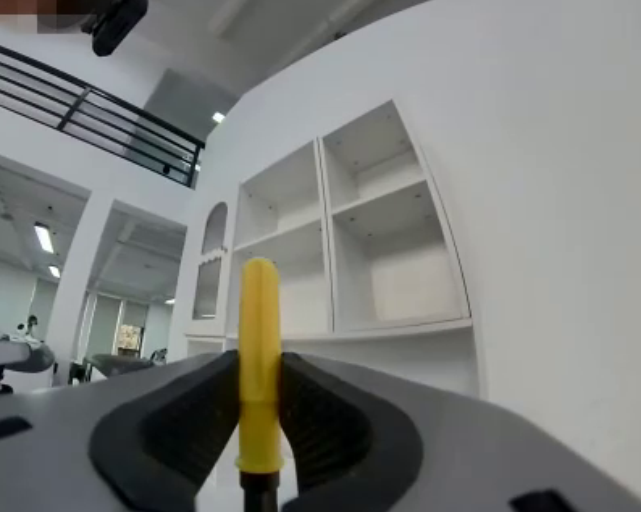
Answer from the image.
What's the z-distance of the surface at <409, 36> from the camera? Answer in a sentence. Seen from the camera, the surface at <409, 36> lies at a depth of 0.987 m.
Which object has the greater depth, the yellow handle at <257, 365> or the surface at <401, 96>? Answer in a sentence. Seen from the camera, of the yellow handle at <257, 365> and the surface at <401, 96> the further one is the surface at <401, 96>.
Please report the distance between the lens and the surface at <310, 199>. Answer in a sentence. The distance from the camera to the surface at <310, 199> comes out to 1.073 m.
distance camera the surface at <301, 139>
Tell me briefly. The surface at <301, 139> sits 1.316 m from the camera.
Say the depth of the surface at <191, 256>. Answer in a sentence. The camera sees the surface at <191, 256> at a depth of 1.929 m.
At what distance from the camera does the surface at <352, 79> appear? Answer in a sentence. The surface at <352, 79> appears at a camera distance of 1.171 m.
